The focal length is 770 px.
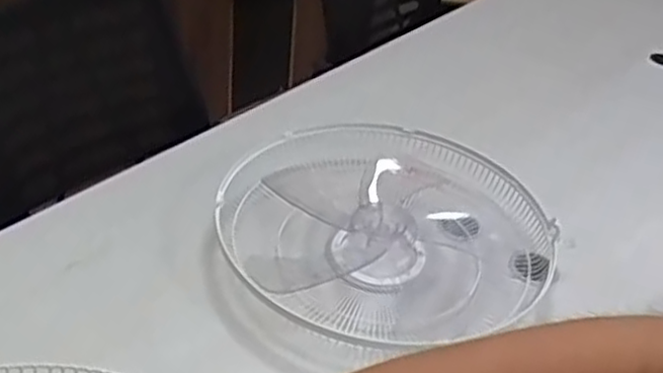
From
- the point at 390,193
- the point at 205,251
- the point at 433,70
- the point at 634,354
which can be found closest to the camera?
the point at 634,354

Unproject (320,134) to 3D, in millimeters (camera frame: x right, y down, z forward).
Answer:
(-18, -84, 1238)

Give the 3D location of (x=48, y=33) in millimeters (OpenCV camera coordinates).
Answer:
(-507, -272, 1359)

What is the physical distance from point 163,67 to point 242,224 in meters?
0.491

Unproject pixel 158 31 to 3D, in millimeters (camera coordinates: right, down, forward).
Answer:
(-298, -266, 1312)

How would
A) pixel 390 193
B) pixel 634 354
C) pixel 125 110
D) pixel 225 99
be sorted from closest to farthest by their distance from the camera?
pixel 634 354
pixel 390 193
pixel 125 110
pixel 225 99

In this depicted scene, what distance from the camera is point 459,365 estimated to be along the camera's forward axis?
14.00 inches

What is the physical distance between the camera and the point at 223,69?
90.95 inches

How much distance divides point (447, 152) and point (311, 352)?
400 millimetres

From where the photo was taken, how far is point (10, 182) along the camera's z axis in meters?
1.157

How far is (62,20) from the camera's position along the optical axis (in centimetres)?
134.7

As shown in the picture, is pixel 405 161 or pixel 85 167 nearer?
pixel 405 161

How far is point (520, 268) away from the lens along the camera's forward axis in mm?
1045

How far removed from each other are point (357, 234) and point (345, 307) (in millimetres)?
110

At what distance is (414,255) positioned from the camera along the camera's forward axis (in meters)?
1.037

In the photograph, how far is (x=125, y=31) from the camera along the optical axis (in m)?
1.342

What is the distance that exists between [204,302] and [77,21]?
0.651m

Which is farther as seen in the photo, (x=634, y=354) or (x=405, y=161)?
(x=405, y=161)

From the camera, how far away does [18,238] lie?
103.9 centimetres

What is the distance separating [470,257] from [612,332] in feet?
2.289

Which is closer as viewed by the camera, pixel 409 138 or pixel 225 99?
pixel 409 138

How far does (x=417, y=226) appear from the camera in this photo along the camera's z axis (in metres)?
1.050

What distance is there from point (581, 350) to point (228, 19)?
6.575 ft
